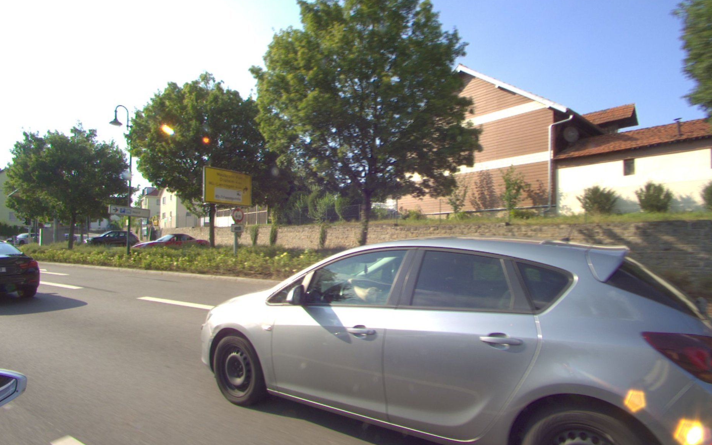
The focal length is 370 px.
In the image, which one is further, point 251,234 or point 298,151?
point 251,234

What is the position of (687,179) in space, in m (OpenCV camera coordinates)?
(12.87, -1.60, 14.50)

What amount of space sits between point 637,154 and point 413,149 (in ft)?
38.4

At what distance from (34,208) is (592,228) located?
3838 centimetres

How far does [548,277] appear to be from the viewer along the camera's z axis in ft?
7.04

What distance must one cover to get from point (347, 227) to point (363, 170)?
1138cm

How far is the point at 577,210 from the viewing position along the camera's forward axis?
17.3m

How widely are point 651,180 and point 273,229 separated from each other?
2435 centimetres

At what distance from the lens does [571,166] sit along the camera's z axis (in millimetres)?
17598

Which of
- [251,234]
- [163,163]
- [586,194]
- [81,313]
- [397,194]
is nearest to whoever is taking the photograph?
[81,313]

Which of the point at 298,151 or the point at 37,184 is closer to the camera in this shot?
the point at 298,151

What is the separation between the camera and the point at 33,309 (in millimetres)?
7598

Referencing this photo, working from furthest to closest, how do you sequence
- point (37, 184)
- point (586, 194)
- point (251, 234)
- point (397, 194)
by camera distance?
point (251, 234) > point (37, 184) > point (586, 194) > point (397, 194)

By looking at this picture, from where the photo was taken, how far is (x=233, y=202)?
1585 centimetres

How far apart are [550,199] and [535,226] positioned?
3.70 metres

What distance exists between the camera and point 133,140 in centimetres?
1666

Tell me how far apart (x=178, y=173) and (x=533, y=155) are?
55.4ft

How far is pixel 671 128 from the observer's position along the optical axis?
16841 millimetres

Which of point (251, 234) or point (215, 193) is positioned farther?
point (251, 234)

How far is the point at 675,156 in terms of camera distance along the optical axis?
14.8 m

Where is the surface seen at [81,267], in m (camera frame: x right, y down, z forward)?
(-12.11, 1.91, 16.55)

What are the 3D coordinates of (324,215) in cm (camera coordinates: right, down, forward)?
(-232, -52, 2795)

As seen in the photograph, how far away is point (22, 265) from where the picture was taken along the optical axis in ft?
27.3
